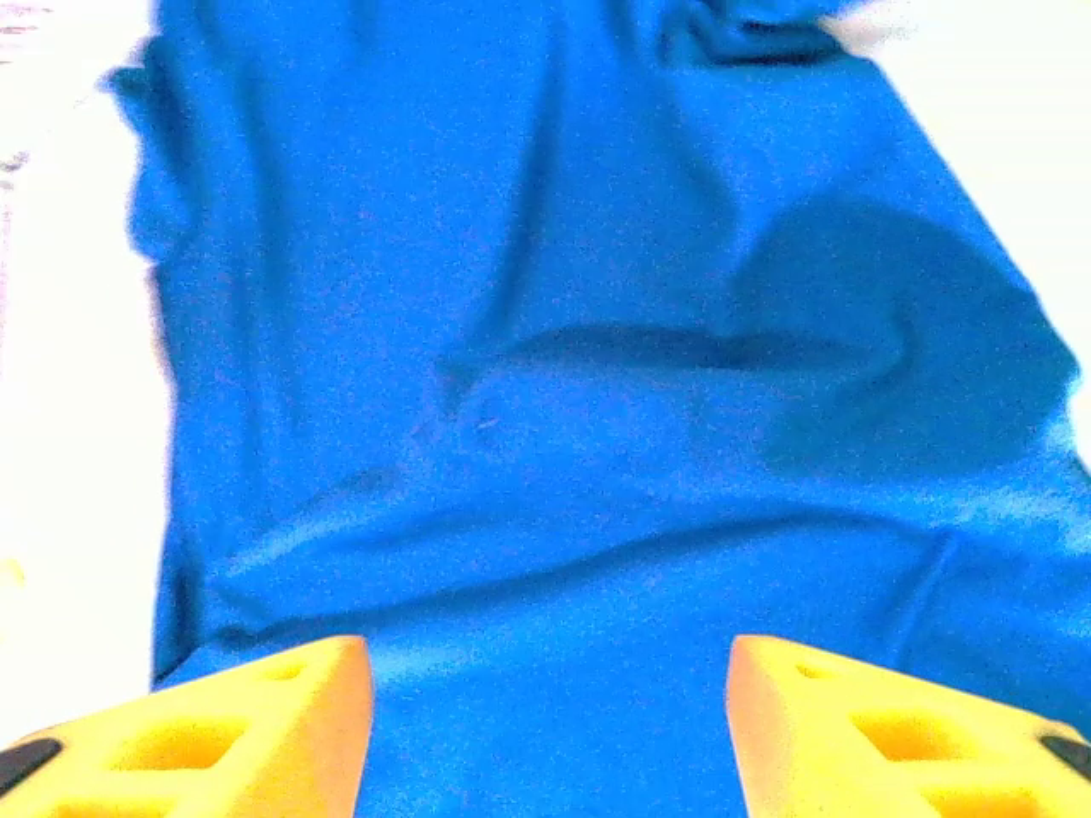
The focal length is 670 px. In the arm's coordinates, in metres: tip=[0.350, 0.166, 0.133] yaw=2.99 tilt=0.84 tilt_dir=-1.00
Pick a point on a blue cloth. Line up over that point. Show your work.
Blue cloth: at (604, 348)
Going straight down, the gripper lands at: (800, 587)
Offset right in the picture ≈ -0.064 m
Offset up in the picture ≈ 0.079 m
Picture right, in the arm's axes = (cos(yaw), sin(yaw)) = (cos(2.99), sin(2.99)) = (-0.989, 0.151)
Picture up, in the arm's axes = (-sin(yaw), cos(yaw)) = (-0.151, -0.989)
Move = offset right × picture right + offset up × picture up = -0.064 × (-0.989, 0.151) + 0.079 × (-0.151, -0.989) = (0.051, -0.088) m
Goal = tip + move = (0.350, 0.166) + (0.051, -0.088) = (0.401, 0.078) m
Distance to move = √(0.051² + (-0.088)²) = 0.102 m
Lined up before moving (within 0.02 m)? 0.102 ≥ 0.02, so no
